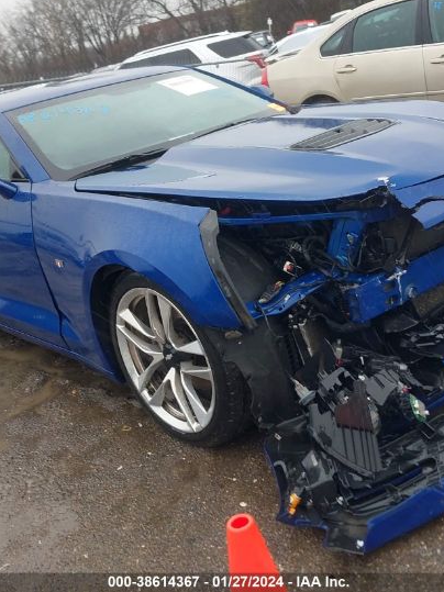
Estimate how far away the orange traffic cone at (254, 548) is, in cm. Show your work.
Edges: (248, 513), (248, 591)
Physical span: about 19.9 cm
Apparent span = 591 - 513 = 78 px
Focal length: about 680 px
Depth = focal length * physical span / apparent span = 680 * 19.9 / 78 = 173.5 cm
